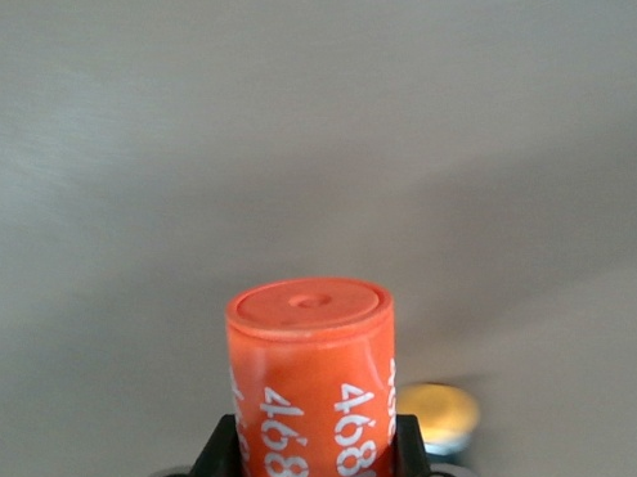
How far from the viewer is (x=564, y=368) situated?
25.2cm

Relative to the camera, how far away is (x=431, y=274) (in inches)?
9.42

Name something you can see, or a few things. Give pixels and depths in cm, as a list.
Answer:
- orange cylinder (313, 388): 11.5 cm

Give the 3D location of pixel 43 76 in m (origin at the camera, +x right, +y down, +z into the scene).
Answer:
(-0.117, -0.069, 0.221)

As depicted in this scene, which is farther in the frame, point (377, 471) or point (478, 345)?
point (478, 345)

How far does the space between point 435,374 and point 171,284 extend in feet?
0.468

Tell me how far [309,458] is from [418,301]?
5.38 inches

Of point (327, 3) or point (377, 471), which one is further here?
point (327, 3)

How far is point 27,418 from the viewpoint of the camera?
0.925 feet

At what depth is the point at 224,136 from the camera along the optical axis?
22.4cm

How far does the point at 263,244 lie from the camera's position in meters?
0.239

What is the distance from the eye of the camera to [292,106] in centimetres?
21.8

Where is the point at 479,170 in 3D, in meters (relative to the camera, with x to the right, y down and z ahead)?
(0.073, -0.031, 0.221)

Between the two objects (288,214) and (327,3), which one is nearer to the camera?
(327,3)

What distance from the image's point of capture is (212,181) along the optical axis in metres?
0.231

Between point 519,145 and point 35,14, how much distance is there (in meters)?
0.210

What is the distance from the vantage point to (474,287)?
0.240 meters

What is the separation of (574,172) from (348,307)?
0.150 m
